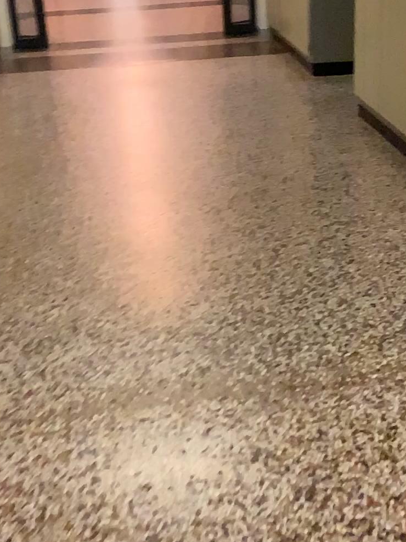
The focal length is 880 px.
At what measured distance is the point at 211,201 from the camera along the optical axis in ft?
13.9

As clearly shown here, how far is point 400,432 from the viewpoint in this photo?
2441 millimetres

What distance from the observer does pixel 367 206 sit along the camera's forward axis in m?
4.06

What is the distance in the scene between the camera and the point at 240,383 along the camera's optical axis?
274cm

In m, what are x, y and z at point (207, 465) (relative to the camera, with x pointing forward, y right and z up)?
(2.36, 0.01, -0.52)

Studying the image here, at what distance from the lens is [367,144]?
4881mm

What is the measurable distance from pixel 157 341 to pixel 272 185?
1.61m

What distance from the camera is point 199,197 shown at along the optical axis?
4283 millimetres

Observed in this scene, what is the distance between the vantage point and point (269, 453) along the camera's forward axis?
239cm

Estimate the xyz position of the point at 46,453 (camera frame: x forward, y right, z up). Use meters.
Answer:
(2.44, -0.43, -0.50)

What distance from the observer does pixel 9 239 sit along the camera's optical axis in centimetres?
392

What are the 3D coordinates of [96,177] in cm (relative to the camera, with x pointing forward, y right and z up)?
(464, -57, 50)

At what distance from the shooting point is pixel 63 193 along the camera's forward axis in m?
4.44
